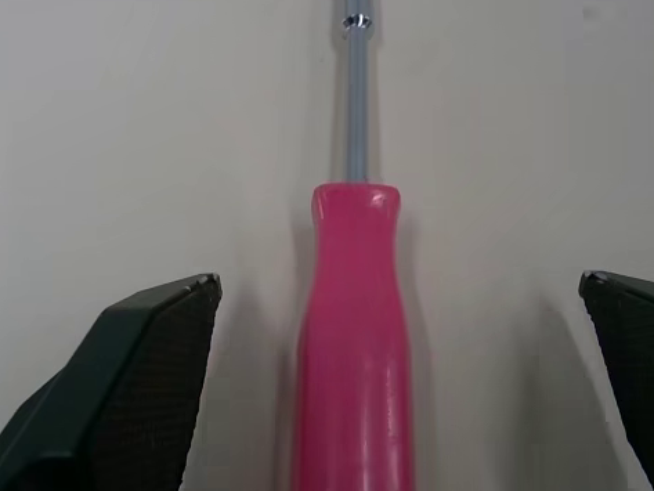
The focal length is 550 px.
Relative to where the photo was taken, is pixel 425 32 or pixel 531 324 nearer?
pixel 531 324

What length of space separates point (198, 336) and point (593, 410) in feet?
0.247

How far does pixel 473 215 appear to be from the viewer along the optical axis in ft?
0.406

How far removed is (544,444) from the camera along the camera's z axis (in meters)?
0.100

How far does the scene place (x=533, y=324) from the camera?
0.111 m

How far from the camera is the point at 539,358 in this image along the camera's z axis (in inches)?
4.22

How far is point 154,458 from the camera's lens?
0.074m

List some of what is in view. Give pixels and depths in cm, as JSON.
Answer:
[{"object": "screwdriver", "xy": [350, 385], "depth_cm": 9.2}]

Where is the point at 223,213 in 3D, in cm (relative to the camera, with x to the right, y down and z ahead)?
(-2.4, -0.7, 12.8)

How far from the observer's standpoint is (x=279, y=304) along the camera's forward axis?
0.383 ft

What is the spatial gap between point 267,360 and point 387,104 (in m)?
0.072

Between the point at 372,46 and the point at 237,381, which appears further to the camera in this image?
the point at 372,46

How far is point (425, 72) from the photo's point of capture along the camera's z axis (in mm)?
145

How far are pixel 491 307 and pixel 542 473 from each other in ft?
0.109

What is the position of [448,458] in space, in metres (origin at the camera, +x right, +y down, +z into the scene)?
(0.023, 0.040, 0.101)

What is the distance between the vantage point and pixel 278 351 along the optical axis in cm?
11.2
